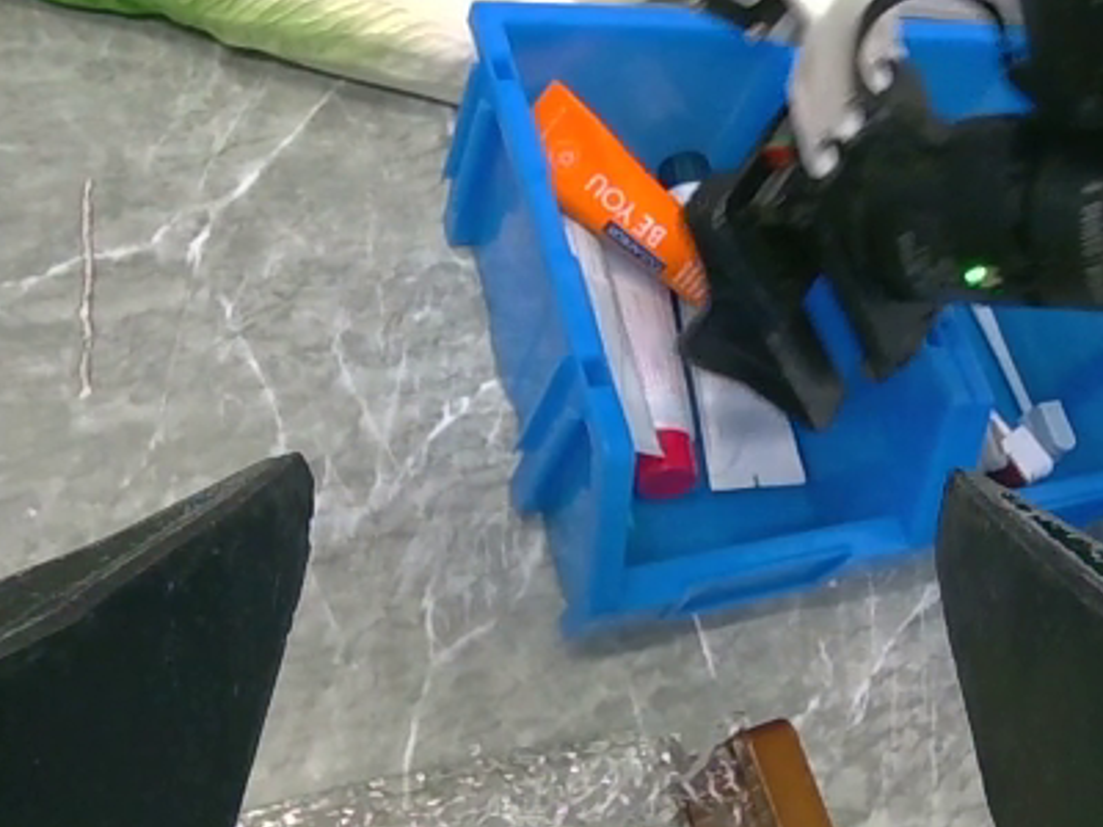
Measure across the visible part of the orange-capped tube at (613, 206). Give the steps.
Physical size ≈ 3.4 cm
Endpoints: (591, 228), (647, 175)
Apparent size = sqrt((647 - 591)^2 + (228 - 175)^2) = 77 px
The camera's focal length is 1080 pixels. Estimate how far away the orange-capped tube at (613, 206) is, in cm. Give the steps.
Depth = focal length * physical size / apparent size = 1080 * 3.4 / 77 = 47.7 cm
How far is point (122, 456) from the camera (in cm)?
40.7
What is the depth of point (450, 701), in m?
0.402
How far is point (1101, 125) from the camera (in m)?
0.281
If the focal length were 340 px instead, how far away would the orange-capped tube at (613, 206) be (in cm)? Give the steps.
Depth = focal length * physical size / apparent size = 340 * 3.4 / 77 = 15.0 cm
